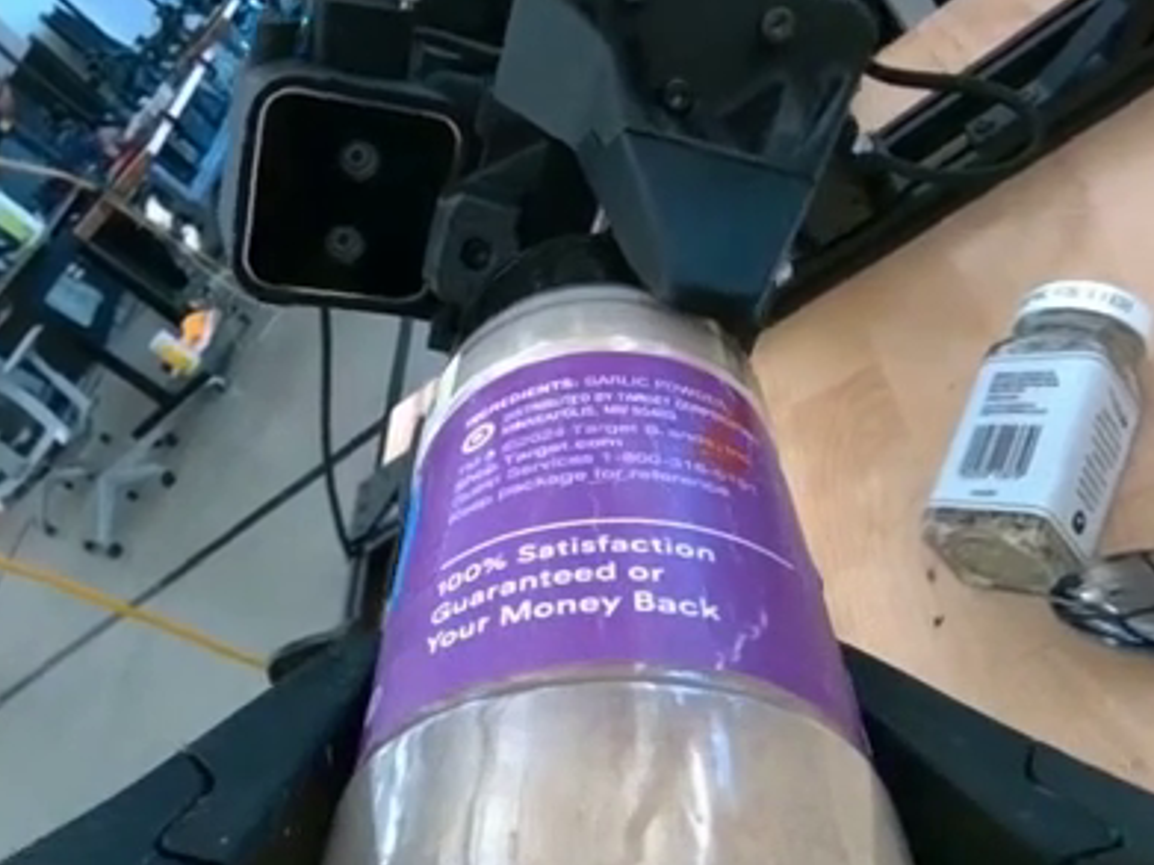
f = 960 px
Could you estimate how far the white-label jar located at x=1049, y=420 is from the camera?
315 mm, roughly.
